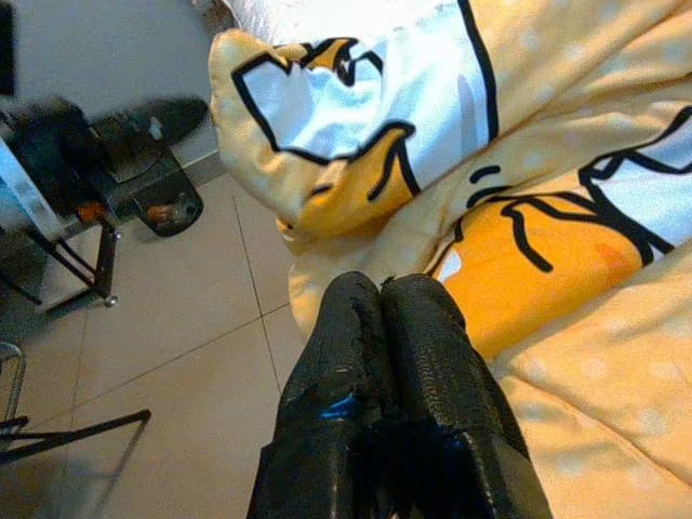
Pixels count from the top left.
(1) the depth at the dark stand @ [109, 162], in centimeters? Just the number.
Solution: 26.4
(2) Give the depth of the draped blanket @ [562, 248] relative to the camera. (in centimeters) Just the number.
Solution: 22.4
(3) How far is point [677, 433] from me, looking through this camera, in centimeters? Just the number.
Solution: 17.6
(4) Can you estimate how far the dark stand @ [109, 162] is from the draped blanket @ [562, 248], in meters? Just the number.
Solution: 0.265
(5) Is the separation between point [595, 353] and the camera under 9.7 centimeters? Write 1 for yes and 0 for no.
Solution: 0
